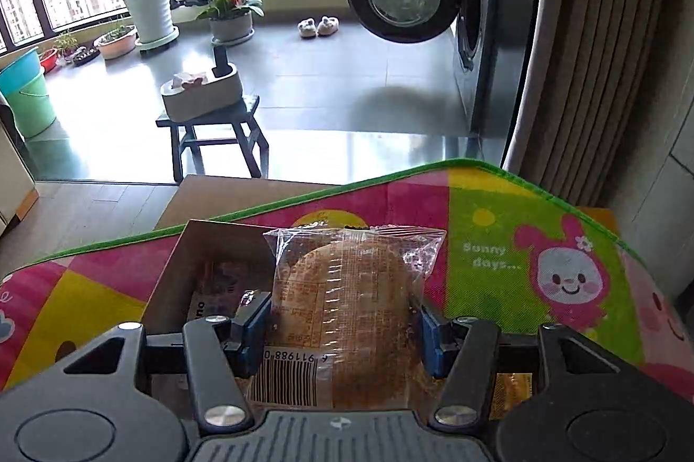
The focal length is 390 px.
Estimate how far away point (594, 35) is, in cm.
61.0
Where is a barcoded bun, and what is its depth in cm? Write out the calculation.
Pixel: (342, 300)
Endpoints: (276, 320), (408, 324)
Size in pixels = √((408 - 276)² + (324 - 320)²) = 132 px
Real size ≈ 4.3 cm
Depth = focal length · real size / size in pixels = 390 · 4.3 / 132 = 12.7 cm
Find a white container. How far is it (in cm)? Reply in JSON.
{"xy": [149, 10], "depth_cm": 200.8}
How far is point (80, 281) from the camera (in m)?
0.343
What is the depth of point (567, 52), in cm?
65.7
